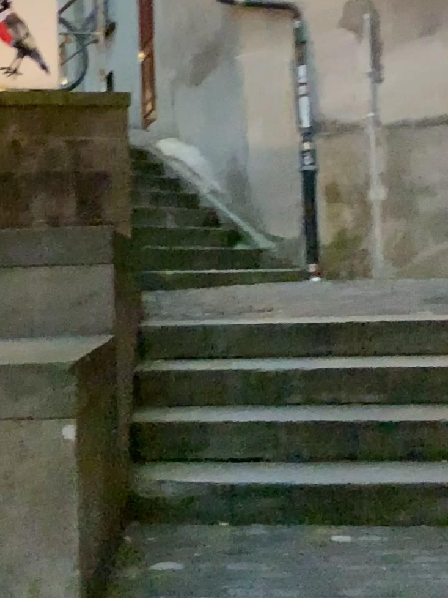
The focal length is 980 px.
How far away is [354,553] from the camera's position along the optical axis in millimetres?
2944

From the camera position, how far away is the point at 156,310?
4.62 m

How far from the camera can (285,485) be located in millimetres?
3405

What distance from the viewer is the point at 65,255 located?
10.1 feet

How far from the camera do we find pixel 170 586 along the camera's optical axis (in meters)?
2.68

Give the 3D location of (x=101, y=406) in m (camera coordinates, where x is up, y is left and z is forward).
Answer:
(-0.30, 0.34, 2.76)

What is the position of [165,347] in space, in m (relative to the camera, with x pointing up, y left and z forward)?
(-0.21, 0.26, 4.31)

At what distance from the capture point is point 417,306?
4.37 metres

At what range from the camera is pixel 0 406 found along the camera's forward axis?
82.4 inches

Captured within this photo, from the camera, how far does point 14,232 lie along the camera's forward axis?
316cm

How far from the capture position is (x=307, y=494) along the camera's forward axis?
338 cm

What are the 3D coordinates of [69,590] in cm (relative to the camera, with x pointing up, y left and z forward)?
(-61, 33, 211)
